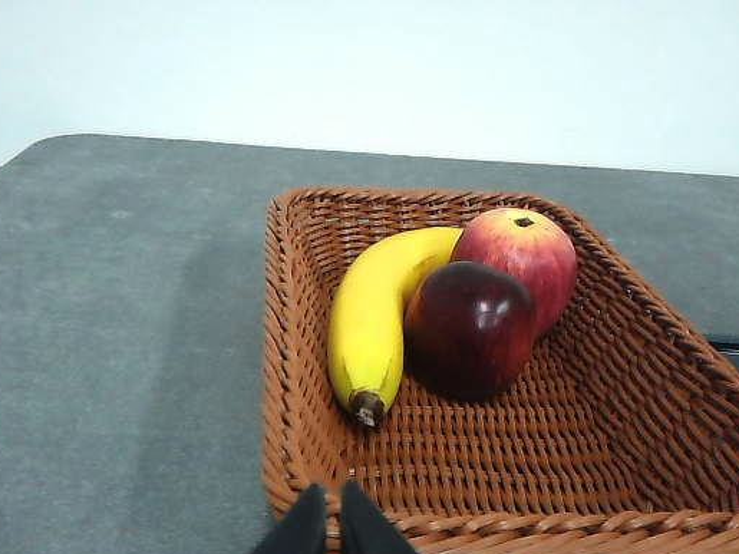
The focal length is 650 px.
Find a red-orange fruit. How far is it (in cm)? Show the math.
Location: (521, 254)
Endpoints: (477, 217), (566, 301)
Size in pixels = sqrt((566 - 477)**2 + (301 - 217)**2) = 122 px
Real size ~ 6.6 cm
Depth = focal length * real size / size in pixels = 650 * 6.6 / 122 = 35.2 cm
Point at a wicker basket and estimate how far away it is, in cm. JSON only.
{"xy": [294, 373], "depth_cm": 24.3}
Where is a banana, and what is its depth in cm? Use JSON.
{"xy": [375, 323], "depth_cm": 30.8}
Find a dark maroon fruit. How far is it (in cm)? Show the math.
Location: (469, 326)
Endpoints: (433, 389), (503, 273)
Size in pixels = sqrt((503 - 433)**2 + (389 - 273)**2) = 135 px
Real size ~ 6.5 cm
Depth = focal length * real size / size in pixels = 650 * 6.5 / 135 = 31.3 cm
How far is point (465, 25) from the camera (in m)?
0.641
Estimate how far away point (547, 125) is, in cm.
69.8
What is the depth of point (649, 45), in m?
0.651
